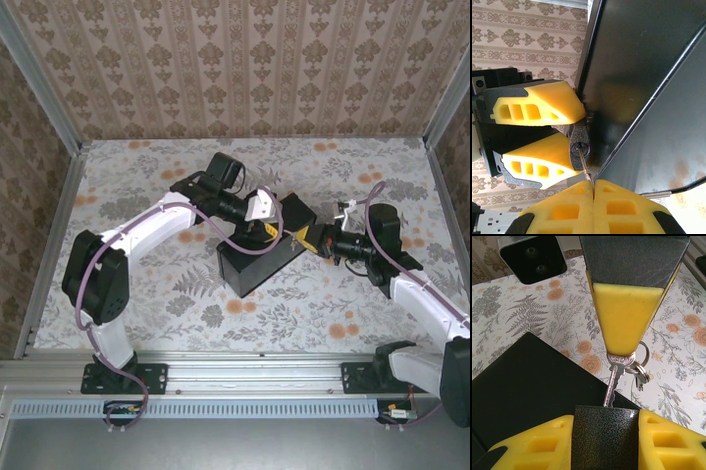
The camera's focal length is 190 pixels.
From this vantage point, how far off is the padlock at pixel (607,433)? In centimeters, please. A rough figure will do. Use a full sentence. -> The padlock at pixel (607,433) has a depth from the camera of 8 centimetres.
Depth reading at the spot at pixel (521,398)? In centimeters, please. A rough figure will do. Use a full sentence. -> The photo places the spot at pixel (521,398) at a depth of 12 centimetres.
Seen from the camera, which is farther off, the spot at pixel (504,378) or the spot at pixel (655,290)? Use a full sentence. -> For the spot at pixel (504,378) versus the spot at pixel (655,290), the deeper object is the spot at pixel (504,378).
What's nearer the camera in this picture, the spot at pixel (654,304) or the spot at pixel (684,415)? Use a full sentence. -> Between the spot at pixel (654,304) and the spot at pixel (684,415), the one that comes first in depth is the spot at pixel (654,304).
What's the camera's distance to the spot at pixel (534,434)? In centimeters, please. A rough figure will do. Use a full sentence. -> The camera sees the spot at pixel (534,434) at a depth of 7 centimetres.
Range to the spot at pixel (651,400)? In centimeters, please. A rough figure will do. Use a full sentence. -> From the look of it, the spot at pixel (651,400) is 27 centimetres from the camera.
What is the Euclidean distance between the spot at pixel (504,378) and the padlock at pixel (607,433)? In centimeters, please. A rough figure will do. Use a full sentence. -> The distance separating the spot at pixel (504,378) and the padlock at pixel (607,433) is roughly 8 centimetres.
